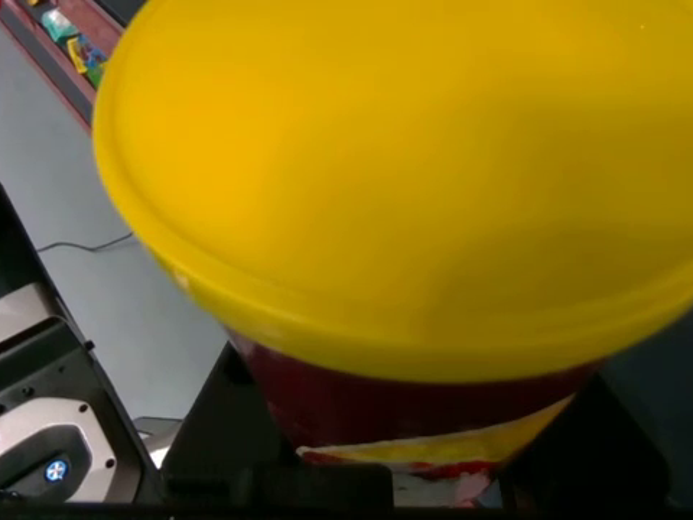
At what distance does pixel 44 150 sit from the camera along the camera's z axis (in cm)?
162.2

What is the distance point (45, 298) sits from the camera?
1.644ft

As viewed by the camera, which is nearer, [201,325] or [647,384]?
[647,384]

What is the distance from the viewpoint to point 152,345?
1.279m

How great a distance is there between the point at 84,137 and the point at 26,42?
0.495m

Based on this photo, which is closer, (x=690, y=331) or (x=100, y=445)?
(x=690, y=331)

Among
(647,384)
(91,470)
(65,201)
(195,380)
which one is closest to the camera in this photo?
(647,384)

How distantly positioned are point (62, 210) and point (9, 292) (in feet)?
3.810

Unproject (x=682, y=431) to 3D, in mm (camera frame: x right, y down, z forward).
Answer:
(160, 81, 225)

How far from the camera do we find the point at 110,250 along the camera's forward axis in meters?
1.453

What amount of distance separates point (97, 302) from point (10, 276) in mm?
930

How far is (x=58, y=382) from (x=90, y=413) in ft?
0.204

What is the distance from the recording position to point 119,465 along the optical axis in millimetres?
418

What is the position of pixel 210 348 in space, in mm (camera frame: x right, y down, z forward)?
(-361, 235, 1253)

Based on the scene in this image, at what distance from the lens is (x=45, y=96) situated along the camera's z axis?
5.725 feet

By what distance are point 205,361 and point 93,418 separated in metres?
0.815

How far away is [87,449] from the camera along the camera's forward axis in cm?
42.5

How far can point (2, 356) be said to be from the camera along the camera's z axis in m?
0.469

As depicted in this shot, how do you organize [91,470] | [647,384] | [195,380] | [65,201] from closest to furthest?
[647,384] → [91,470] → [195,380] → [65,201]

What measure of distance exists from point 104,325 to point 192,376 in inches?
12.64

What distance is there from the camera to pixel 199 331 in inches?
50.39

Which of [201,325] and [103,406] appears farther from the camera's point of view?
[201,325]

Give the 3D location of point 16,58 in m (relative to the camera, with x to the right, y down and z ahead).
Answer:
(-1.285, -0.786, 1.847)
